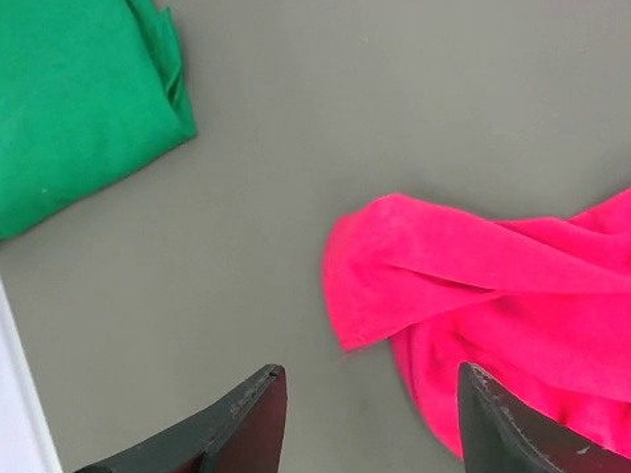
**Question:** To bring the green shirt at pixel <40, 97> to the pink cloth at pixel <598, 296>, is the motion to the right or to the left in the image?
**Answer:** right

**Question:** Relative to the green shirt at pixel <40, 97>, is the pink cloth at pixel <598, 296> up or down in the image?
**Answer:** down

